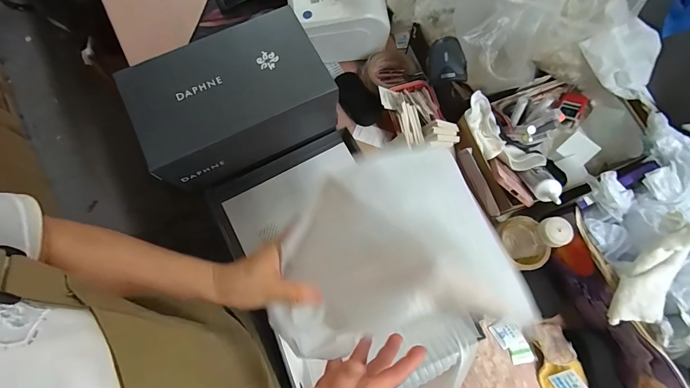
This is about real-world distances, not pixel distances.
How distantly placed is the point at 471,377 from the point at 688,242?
36.8cm

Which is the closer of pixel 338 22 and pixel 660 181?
pixel 660 181

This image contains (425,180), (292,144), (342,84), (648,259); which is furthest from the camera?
(342,84)

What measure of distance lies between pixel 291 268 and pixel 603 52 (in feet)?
1.86

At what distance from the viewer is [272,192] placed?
0.65m

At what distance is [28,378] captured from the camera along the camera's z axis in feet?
0.60

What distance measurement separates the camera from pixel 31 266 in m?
0.22

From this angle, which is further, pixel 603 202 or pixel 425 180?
pixel 603 202

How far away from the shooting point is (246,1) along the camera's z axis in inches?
28.59

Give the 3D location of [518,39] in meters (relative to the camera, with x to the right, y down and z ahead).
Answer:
(0.261, -0.233, 0.491)

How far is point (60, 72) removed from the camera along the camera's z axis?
1.35m

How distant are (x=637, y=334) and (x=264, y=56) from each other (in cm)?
68.6

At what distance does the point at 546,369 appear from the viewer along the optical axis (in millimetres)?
550

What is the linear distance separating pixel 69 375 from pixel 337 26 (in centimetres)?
62.3

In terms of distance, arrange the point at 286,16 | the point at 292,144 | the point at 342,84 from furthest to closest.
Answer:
the point at 342,84
the point at 292,144
the point at 286,16

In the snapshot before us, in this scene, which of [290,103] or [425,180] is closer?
[425,180]

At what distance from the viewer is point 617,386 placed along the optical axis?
0.51 m

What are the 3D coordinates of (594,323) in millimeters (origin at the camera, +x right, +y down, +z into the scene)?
(413, 214, 539)

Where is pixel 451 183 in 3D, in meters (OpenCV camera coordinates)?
(0.109, -0.011, 0.334)

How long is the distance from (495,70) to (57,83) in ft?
5.51

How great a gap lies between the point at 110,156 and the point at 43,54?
50.3 centimetres

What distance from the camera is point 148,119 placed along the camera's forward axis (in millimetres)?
472

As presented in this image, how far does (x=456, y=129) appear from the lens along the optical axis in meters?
0.59
